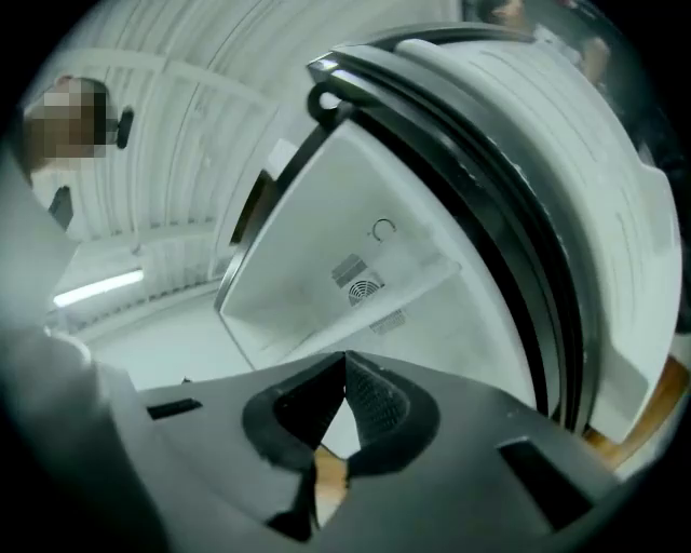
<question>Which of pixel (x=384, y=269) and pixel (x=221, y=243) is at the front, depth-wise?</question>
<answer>pixel (x=384, y=269)</answer>
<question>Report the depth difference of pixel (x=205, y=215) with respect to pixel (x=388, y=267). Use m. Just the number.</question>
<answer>1.37</answer>
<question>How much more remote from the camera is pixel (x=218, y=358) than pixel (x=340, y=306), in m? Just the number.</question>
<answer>1.85</answer>
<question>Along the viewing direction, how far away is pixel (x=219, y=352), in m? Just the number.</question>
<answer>2.31</answer>
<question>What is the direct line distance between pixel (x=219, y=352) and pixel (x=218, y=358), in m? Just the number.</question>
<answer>0.10</answer>
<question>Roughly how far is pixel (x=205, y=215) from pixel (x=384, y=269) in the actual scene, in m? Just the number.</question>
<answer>2.48</answer>
